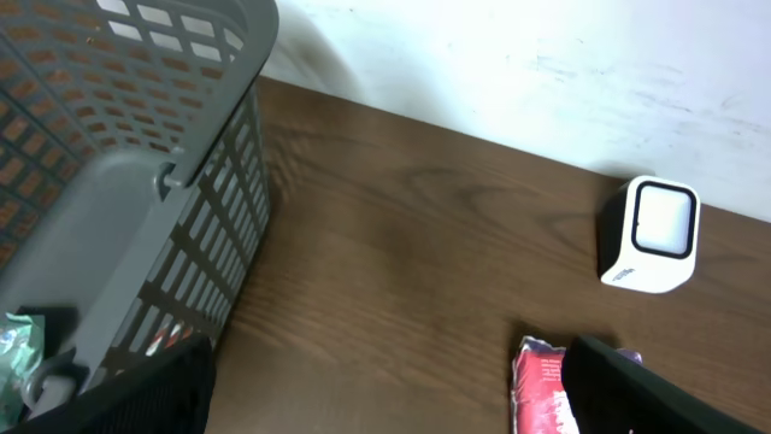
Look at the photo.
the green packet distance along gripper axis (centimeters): 20.7
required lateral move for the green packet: left
